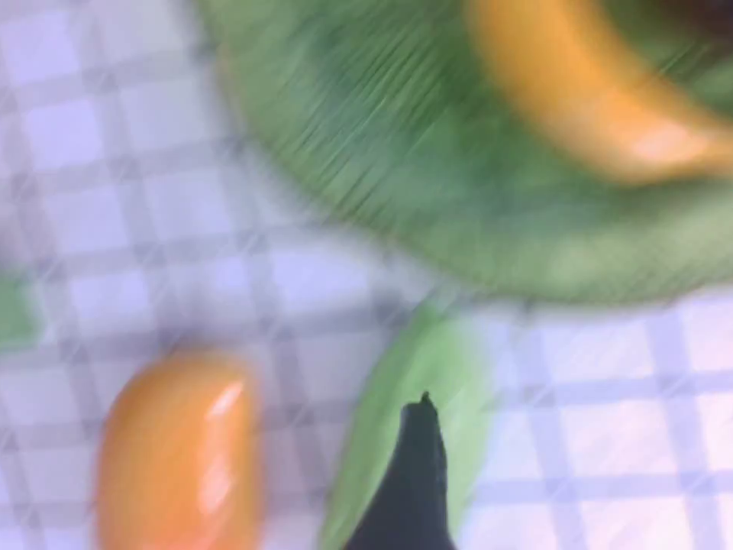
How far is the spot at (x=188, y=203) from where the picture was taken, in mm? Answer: approximately 288 millimetres
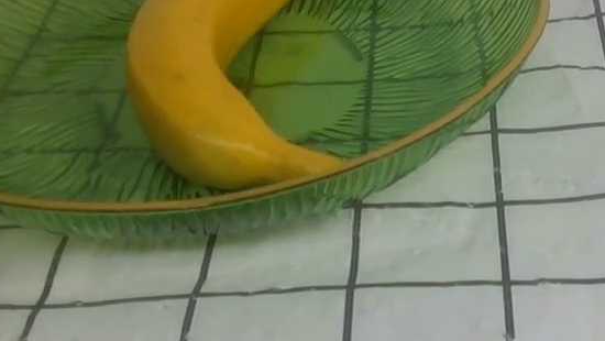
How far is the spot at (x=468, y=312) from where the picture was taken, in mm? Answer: approximately 291 millimetres
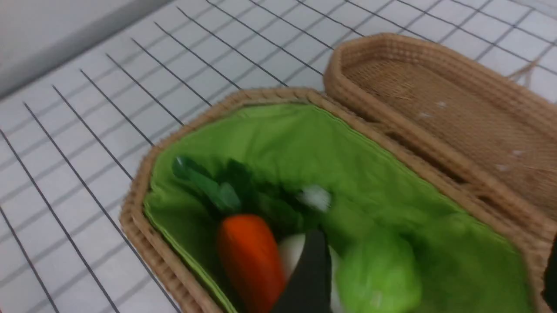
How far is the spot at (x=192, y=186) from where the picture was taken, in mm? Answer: approximately 324 millimetres
